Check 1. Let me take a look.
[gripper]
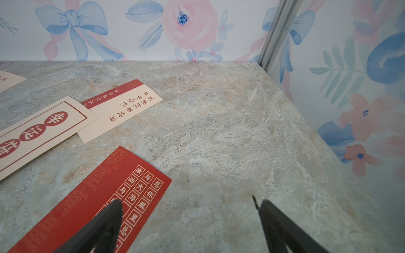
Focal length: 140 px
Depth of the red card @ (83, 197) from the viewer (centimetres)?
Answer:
16.4 cm.
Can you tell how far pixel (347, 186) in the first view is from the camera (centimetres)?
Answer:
20.0 cm.
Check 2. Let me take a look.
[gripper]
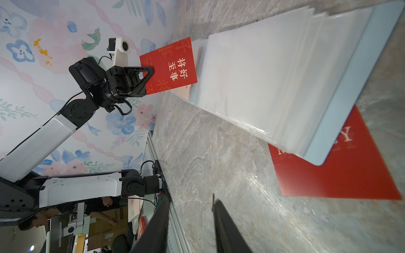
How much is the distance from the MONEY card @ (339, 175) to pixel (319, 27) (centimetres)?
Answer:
15.2 cm.
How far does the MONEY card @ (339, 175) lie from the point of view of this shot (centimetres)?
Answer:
14.1 cm.
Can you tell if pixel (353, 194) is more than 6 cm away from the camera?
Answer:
Yes.
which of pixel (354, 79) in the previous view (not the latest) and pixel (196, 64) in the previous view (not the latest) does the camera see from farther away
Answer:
Pixel (196, 64) in the previous view (not the latest).
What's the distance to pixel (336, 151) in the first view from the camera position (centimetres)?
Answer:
25.8 cm.
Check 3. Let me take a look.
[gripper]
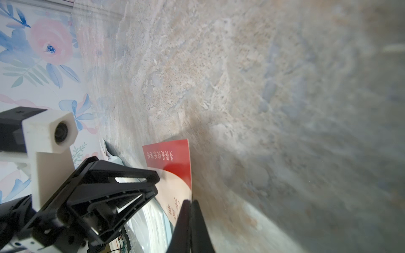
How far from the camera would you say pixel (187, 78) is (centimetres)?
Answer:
11.2 cm.
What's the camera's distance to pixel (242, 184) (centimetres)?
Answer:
9.2 cm.
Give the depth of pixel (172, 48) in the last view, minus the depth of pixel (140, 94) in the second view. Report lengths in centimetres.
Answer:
-27.6 cm.
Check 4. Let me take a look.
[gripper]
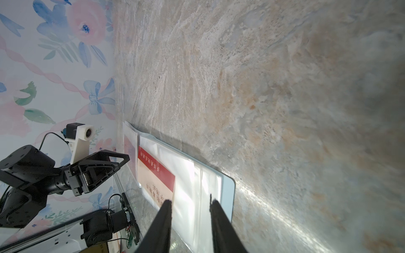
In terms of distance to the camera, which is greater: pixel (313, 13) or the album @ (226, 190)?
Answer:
The album @ (226, 190).
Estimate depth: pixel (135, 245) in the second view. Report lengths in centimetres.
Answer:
6.1 cm.
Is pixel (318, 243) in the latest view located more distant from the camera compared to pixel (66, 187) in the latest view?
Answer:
No.
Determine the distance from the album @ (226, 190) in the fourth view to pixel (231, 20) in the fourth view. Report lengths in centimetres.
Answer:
18.6 cm.
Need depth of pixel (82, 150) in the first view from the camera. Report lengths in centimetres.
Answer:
20.3 cm.
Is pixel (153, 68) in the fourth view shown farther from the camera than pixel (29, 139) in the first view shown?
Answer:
Yes.
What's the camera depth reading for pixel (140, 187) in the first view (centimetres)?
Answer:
17.6 cm.
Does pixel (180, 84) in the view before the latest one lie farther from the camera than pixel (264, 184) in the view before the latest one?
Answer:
Yes.
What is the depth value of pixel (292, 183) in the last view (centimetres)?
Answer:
12.5 cm.
